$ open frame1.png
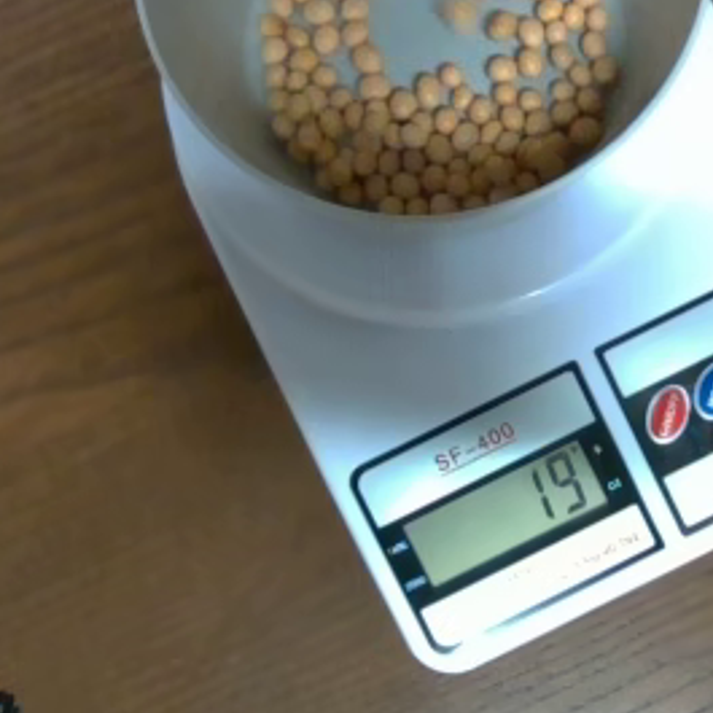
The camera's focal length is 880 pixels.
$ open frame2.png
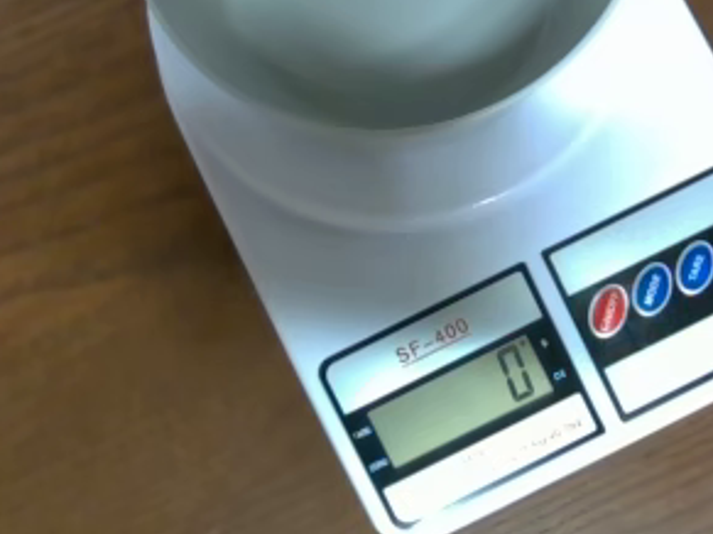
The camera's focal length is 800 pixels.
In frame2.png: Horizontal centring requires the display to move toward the left.
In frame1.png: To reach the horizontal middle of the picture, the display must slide left.
